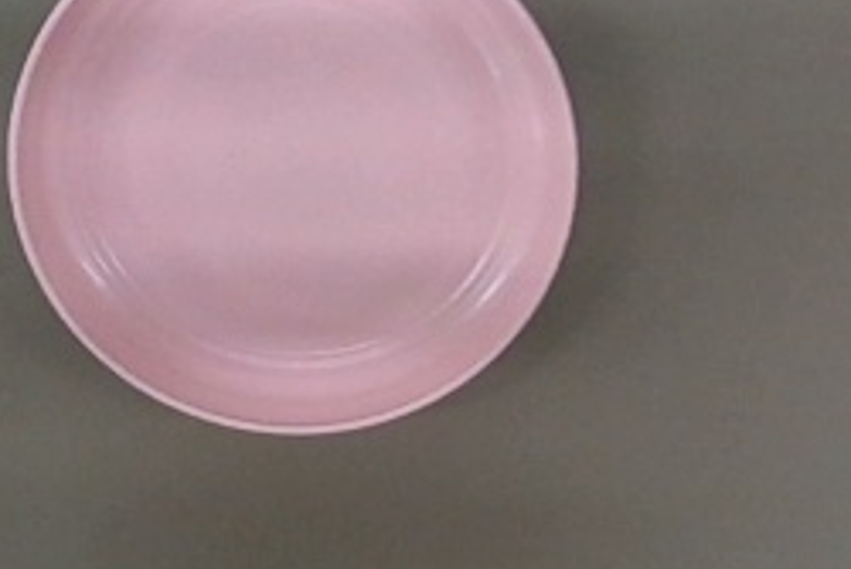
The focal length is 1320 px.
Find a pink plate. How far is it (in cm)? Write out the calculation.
Pixel: (291, 134)
Opposite edges: (11, 161), (573, 161)
Apparent span = 573 - 11 = 562 px
Actual span ~ 19.7 cm
Depth = focal length * actual span / apparent span = 1320 * 19.7 / 562 = 46.3 cm
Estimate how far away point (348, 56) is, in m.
0.474
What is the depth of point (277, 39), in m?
0.472
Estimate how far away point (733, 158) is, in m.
0.494
